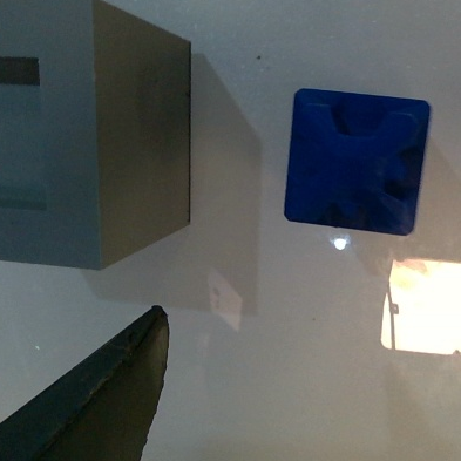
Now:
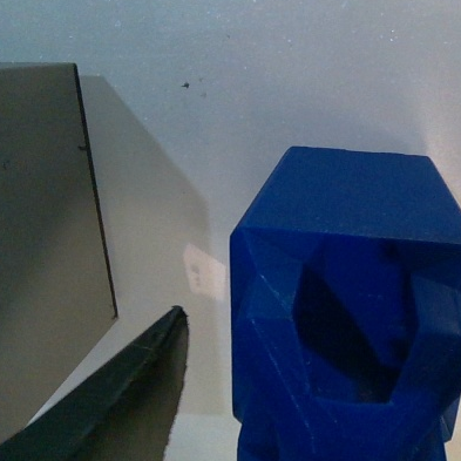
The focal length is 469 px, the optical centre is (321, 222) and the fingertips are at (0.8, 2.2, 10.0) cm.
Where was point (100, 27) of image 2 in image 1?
[207, 22]
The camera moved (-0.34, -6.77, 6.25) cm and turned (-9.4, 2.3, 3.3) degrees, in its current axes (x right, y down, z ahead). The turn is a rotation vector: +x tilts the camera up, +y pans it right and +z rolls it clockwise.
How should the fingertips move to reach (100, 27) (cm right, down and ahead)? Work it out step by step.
Same point in image 1: (207, 22)
Lens distortion: small
Corrected for the turn = (207, 22) rotated by (9.4, -2.3, -3.3) degrees = (161, -71)
Parallax in y = -71 - 27 = -98 px
Pixels from centre = -71 - 222 = -293 px
Depth = (focal length × move down - pixels from centre × move ahead) / parallax = (469 × (-6.77) - (-293) × 6.25) / (-98) = (-3175.13 - (-1831.25)) / (-98) = -1343.88 / (-98) = 13.7 cm
Right of the camera = (x - centre x) × depth / focal length = (100 - 321) × 13.7 / 469 = -6.5 cm
Down from the camera = (y - centre y) × depth / focal length = (27 - 222) × 13.7 / 469 = -5.7 cm
From the fingertips = (right, down, depth) - fingertips = (-6.5, -5.7, 13.7) - (0.8, 2.2, 10.0) = (-7.3, -7.9, 3.7) cm
Between the fingers? no
